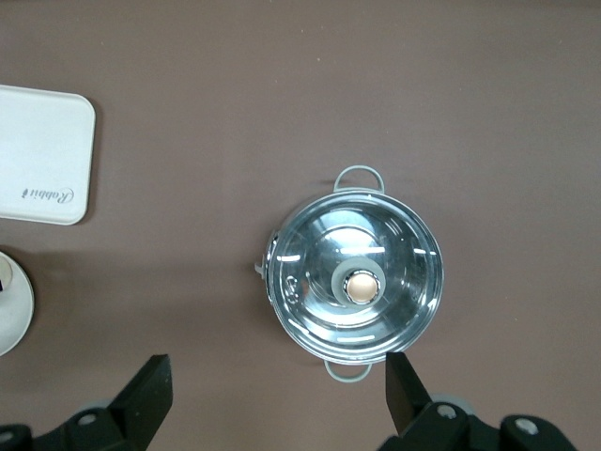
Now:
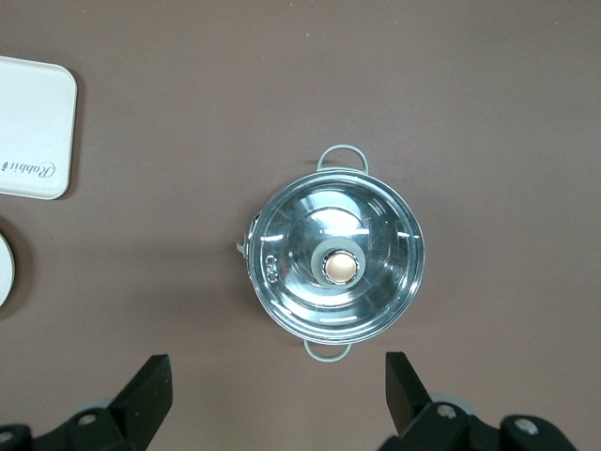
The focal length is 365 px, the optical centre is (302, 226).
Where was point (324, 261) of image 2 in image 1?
[345, 281]
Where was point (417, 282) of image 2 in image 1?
[437, 299]
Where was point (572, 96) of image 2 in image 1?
[580, 111]
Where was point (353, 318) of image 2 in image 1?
[372, 336]
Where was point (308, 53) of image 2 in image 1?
[320, 76]
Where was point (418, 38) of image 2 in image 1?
[426, 59]
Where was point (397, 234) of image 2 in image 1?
[414, 251]
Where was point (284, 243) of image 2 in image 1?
[301, 264]
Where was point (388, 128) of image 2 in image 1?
[400, 147]
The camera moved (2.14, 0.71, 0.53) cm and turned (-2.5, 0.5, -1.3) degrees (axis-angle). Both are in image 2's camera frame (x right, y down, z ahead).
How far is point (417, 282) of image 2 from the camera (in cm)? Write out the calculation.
Match in image 1: (437, 299)
Lens distortion: small
With the camera's turn undone = (437, 299) rotated by (2.5, -0.5, 1.3) degrees = (431, 285)
Parallax in x = 431 - 417 = 14 px
Pixels from centre = 431 - 302 = 129 px
Depth = (focal length × move right - pixels from centre × move ahead) / parallax = (365 × 2.14 - 129 × 0.53) / 14 = (781.1 - 68.37) / 14 = 712.73 / 14 = 50.9 cm
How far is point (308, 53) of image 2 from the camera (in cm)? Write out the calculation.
Match in image 1: (320, 76)
Lens distortion: small
With the camera's turn undone = (320, 76) rotated by (2.5, -0.5, 1.3) degrees = (321, 58)
Parallax in x = 321 - 308 = 13 px
Pixels from centre = 321 - 302 = 19 px
Depth = (focal length × move right - pixels from centre × move ahead) / parallax = (365 × 2.14 - 19 × 0.53) / 13 = (781.1 - 10.07) / 13 = 771.03 / 13 = 59.3 cm
